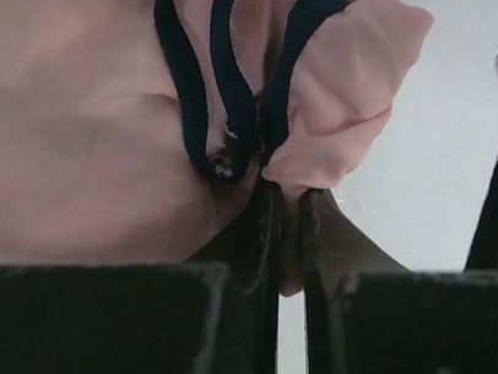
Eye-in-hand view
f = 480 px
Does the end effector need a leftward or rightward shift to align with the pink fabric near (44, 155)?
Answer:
left
